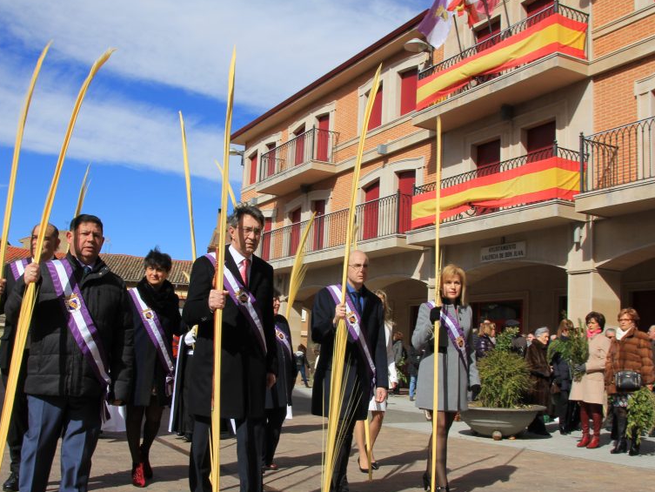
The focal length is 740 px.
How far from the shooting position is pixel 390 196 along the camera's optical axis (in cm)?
2073

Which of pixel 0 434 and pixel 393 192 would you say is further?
pixel 393 192

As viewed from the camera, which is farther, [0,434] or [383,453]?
[383,453]

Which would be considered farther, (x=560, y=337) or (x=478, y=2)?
(x=478, y=2)

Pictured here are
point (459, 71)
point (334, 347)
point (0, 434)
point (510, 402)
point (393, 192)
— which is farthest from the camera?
point (393, 192)

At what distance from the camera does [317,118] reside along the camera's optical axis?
88.0 feet

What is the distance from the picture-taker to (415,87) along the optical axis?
73.3 ft

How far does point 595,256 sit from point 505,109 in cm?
461

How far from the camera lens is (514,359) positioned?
10.8m

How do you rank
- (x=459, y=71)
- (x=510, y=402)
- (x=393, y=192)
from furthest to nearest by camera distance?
(x=393, y=192) → (x=459, y=71) → (x=510, y=402)

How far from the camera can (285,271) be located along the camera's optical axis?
85.0 feet

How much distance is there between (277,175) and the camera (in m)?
27.0

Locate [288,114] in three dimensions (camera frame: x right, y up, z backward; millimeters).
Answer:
(-1534, 5136, -29092)

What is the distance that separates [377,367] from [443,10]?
1514 centimetres

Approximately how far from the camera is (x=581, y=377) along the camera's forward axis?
10542mm

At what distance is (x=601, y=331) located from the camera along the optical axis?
1099 cm

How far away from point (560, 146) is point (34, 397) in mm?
14064

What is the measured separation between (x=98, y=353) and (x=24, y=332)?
0.59 m

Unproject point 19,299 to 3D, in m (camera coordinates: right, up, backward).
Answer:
(-1.94, -0.34, -4.66)

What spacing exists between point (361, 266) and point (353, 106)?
19.2 metres

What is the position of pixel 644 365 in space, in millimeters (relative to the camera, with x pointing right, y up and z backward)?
(4111, -1548, -9646)

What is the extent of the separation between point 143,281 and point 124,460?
211cm

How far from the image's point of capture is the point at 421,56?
71.5 ft
